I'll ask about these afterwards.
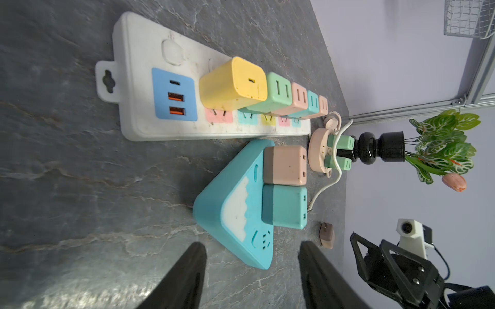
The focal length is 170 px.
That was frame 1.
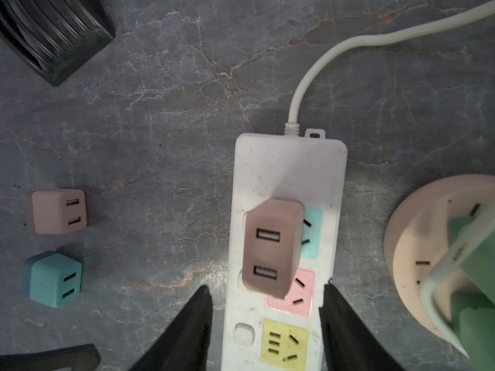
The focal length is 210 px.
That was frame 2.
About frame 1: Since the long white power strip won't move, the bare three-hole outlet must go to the left in the image to meet it.
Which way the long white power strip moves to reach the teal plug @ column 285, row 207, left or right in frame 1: right.
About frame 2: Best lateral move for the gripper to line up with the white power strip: right.
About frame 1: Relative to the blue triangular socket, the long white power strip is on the left in the image.
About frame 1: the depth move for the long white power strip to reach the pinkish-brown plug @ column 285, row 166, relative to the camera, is farther
